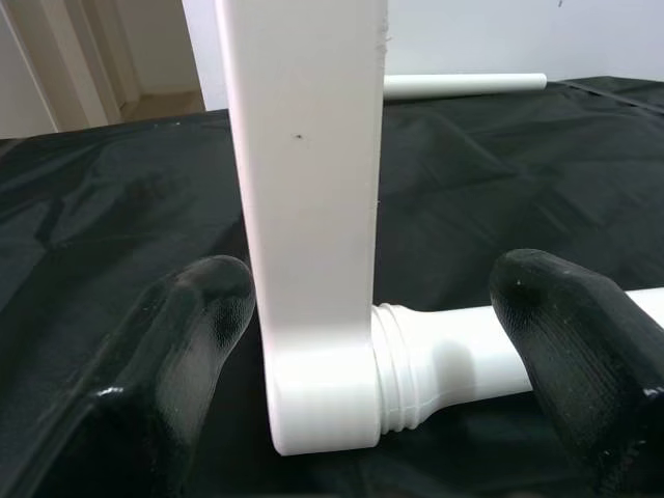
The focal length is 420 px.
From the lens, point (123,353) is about 0.060 m away.
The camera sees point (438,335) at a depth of 0.151 m.
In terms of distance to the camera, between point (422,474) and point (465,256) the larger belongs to point (465,256).
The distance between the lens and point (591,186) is 0.331 m.
